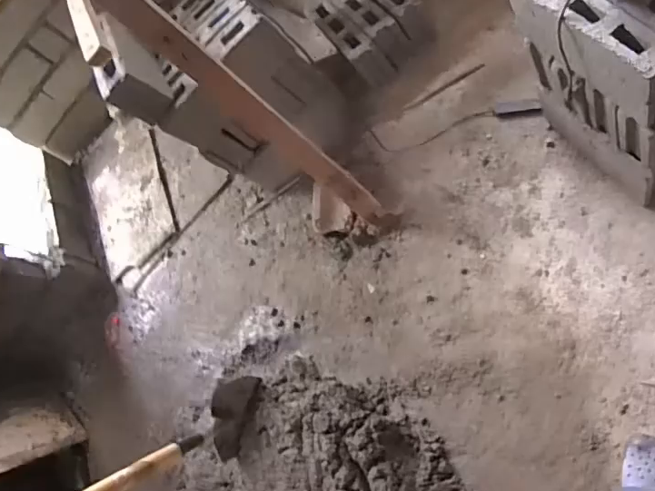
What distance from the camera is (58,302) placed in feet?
7.21

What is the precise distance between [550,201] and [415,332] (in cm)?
52.3

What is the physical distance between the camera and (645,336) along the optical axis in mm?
1200

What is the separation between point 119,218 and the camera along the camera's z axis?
2.32 meters

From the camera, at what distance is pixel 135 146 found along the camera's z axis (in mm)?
2433

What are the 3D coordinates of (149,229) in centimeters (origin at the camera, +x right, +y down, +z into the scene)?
(-73.3, -7.9, 220.7)

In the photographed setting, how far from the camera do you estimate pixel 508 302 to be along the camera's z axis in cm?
141.0

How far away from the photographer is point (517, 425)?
4.347 feet

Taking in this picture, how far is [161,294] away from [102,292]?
35.0 centimetres

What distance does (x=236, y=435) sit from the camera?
58.40 inches

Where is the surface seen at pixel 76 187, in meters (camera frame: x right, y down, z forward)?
(-1.270, -0.313, 2.584)

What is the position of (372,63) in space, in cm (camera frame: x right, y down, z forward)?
(13.0, -63.1, 186.3)

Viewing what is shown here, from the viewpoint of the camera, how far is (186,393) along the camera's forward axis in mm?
1885

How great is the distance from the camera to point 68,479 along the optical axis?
1.83m
